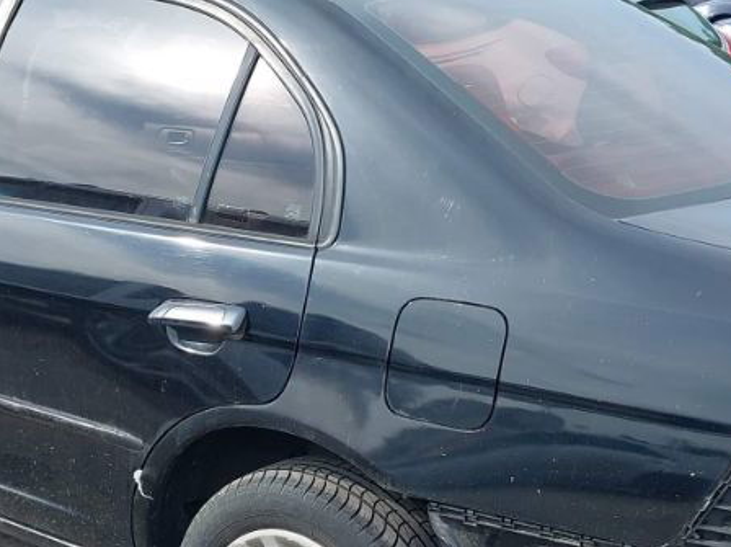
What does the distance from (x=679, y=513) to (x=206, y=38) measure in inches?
60.0

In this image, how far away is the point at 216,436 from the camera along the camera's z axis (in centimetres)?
306

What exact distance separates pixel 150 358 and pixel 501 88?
3.14ft

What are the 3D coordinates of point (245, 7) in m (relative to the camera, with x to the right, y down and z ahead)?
(-0.27, -0.59, 3.16)

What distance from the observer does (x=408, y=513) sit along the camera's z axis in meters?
2.78

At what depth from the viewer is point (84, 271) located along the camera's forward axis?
10.4 feet

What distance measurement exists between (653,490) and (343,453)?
63cm

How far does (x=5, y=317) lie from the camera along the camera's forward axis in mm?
3325

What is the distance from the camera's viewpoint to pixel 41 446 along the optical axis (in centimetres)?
335

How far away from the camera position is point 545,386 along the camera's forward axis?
255 centimetres

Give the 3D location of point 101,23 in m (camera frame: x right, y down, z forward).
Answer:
(-0.64, -0.60, 3.41)

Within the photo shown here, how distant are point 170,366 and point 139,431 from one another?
8.0 inches

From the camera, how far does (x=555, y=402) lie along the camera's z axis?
2.54 metres

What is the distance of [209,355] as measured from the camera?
9.71 ft

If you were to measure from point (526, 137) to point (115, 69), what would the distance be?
1.04 meters

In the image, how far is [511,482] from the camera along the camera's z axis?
2591 millimetres

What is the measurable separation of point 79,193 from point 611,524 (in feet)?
4.97

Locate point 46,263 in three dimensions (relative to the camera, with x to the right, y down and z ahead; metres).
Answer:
(-0.75, -0.02, 3.25)
